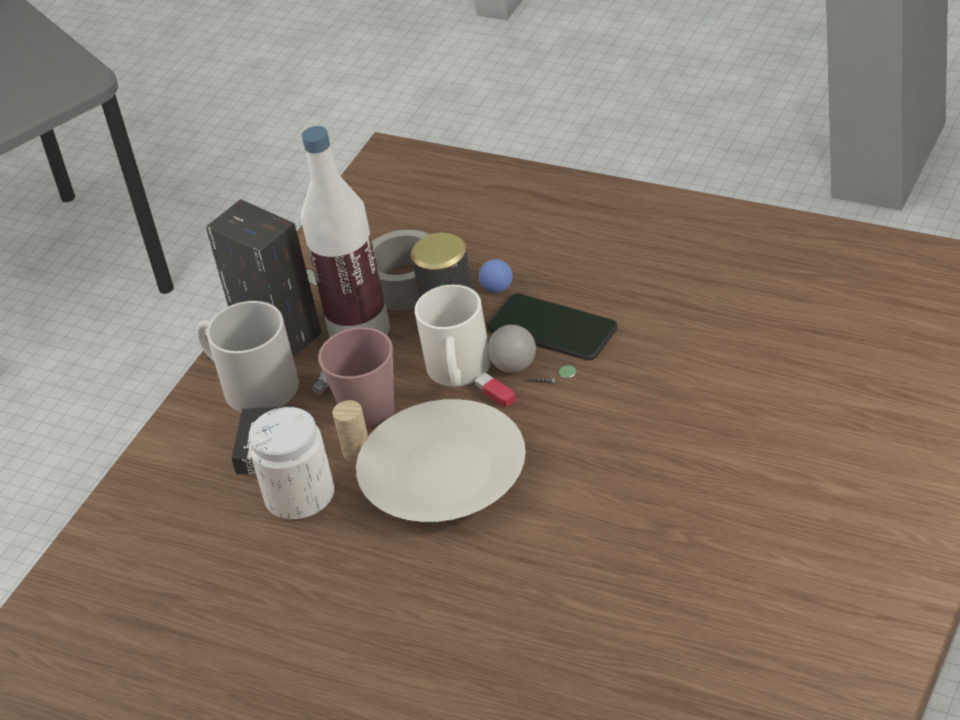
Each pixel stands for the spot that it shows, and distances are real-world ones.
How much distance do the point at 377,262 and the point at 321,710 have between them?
684 millimetres

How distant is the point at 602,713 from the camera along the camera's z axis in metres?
2.138

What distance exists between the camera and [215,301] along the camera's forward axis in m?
3.807

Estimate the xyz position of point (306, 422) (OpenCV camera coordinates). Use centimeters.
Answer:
(-19.2, 6.9, 235.2)

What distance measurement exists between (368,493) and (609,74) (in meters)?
1.955

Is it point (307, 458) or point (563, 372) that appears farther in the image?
point (563, 372)

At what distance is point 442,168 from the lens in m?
2.840

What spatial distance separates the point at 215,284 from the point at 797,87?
116.7 centimetres

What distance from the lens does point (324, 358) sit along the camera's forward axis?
2462 mm

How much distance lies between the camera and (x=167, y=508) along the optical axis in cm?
243.5

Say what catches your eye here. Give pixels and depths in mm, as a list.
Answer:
- box (265,267): 2493 mm
- cup (361,371): 2510 mm

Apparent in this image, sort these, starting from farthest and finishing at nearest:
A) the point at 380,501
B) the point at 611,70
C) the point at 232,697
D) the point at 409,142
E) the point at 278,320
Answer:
the point at 611,70 → the point at 409,142 → the point at 278,320 → the point at 380,501 → the point at 232,697

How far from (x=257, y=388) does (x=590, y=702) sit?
60.3 cm

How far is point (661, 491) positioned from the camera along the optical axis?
7.716 ft

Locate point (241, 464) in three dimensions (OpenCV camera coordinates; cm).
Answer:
(-27.5, 12.0, 244.8)

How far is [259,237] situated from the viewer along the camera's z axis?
2494 mm

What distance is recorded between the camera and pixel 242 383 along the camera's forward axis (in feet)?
8.202

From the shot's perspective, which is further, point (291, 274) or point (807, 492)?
point (291, 274)
